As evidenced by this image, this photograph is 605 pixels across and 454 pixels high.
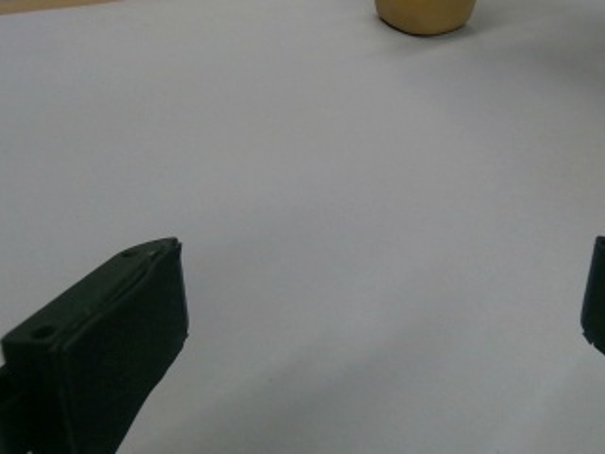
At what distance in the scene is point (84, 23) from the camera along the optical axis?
0.31 meters

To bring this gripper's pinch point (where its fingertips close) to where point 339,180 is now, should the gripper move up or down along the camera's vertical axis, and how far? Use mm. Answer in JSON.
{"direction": "up", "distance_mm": 30}

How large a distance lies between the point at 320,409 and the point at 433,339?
47 mm

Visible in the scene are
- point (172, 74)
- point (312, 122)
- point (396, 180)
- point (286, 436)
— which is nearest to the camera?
point (286, 436)

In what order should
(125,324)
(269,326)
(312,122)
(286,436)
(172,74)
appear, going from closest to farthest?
(125,324) < (286,436) < (269,326) < (312,122) < (172,74)

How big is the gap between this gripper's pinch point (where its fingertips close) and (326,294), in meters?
0.05

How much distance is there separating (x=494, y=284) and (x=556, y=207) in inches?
2.59

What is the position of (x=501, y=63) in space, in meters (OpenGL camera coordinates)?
(0.150, 0.123, -0.294)

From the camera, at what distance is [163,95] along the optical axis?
24.6cm

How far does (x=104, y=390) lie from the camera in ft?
0.22

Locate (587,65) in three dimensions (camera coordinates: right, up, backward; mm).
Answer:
(222, 126, -299)

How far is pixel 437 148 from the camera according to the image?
0.22 m

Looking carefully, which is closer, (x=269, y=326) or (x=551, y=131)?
(x=269, y=326)

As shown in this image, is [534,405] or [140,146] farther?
[140,146]

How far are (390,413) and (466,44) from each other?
0.30 meters

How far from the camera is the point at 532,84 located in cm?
27.4

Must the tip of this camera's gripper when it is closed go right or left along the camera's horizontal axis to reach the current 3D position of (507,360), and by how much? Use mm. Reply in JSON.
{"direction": "right", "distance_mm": 51}

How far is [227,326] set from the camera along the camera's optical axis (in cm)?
14.5

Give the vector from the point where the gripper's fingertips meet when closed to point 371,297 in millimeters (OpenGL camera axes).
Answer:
(6, -19, -41)

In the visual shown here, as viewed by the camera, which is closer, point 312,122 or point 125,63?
point 312,122

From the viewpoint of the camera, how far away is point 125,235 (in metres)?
0.17

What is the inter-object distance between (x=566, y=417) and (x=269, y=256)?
11.6cm

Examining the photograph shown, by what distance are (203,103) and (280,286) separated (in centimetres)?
13.6

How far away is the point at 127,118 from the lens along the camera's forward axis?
229 mm

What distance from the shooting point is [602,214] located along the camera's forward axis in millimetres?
185

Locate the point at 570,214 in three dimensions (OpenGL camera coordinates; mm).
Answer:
(128, 6, -185)

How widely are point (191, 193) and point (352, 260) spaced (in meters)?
0.08
